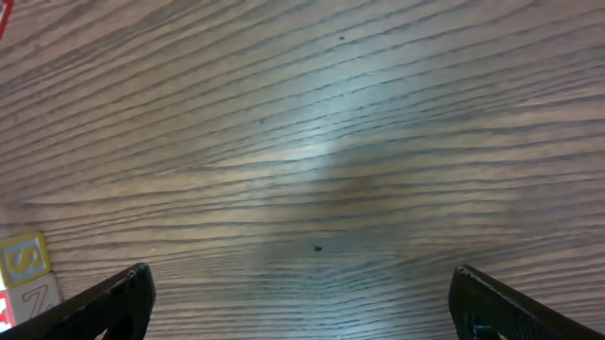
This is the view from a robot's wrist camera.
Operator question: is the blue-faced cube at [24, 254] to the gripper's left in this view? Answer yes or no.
yes

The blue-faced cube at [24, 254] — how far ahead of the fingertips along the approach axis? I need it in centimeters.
8.4 cm

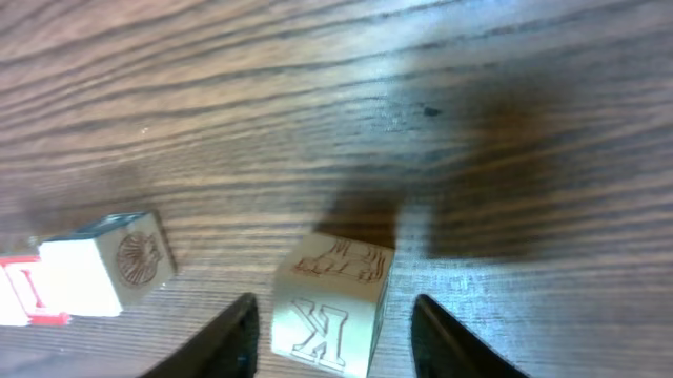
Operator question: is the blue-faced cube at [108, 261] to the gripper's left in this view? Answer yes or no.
yes

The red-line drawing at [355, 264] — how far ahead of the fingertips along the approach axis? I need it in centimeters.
1.2 cm

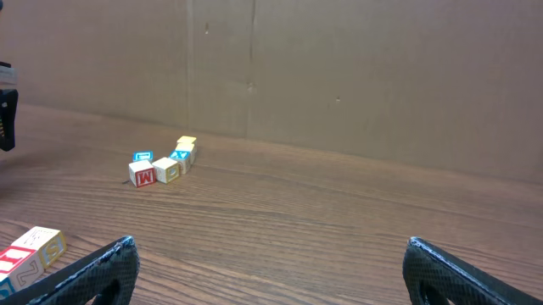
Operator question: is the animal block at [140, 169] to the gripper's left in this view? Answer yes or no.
yes

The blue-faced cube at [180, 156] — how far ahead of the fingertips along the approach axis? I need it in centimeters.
35.9 cm

